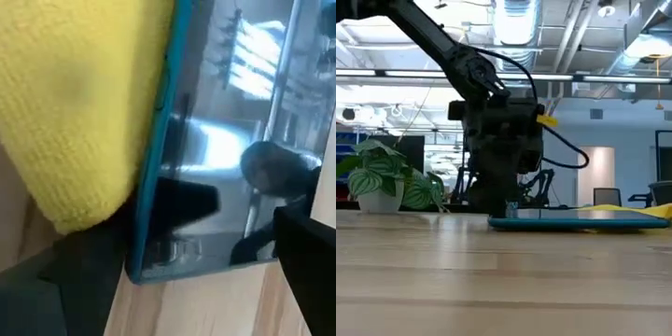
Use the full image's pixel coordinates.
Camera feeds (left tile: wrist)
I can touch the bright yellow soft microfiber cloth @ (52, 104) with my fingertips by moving 2 inches to the left, 2 inches up and 1 inch back.
